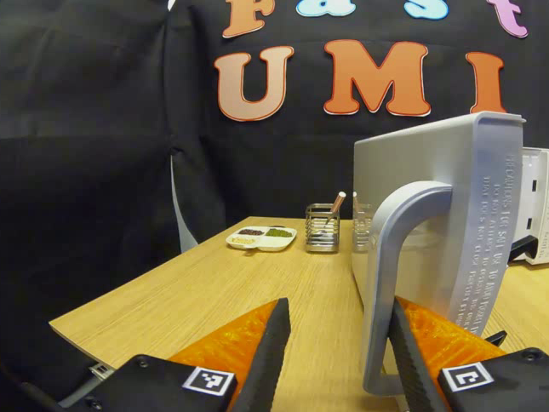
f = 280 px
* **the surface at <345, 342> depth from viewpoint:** 0.282 m
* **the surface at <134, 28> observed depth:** 0.764 m
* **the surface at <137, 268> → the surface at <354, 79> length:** 1.081 m
